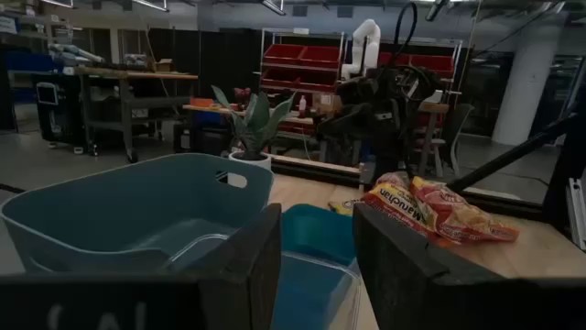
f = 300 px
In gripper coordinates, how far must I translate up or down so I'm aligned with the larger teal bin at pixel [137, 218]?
Move 15.9 centimetres down.

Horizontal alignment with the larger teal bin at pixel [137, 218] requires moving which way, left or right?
Left, no doubt.

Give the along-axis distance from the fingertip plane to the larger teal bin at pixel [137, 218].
The larger teal bin at pixel [137, 218]: 27.6 centimetres.

